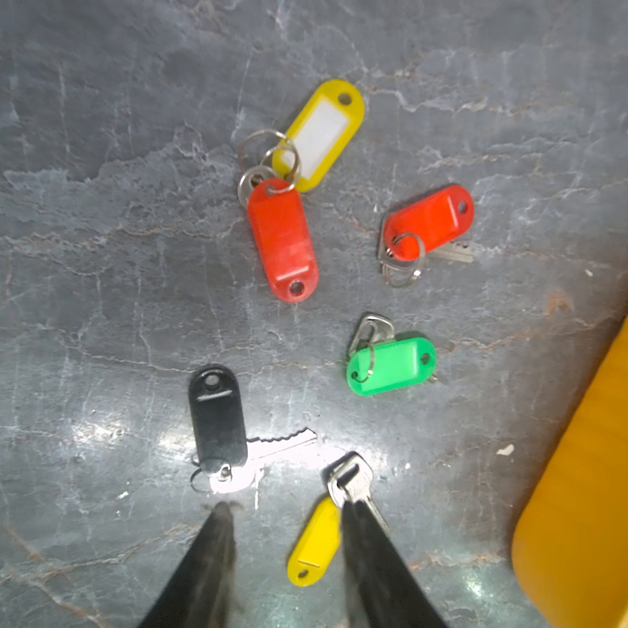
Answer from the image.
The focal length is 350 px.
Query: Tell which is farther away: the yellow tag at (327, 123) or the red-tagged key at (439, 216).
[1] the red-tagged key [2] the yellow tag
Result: [1]
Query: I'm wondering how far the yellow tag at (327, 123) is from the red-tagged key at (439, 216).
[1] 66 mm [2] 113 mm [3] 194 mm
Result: [1]
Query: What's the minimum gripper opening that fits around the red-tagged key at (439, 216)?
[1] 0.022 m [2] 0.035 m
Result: [1]
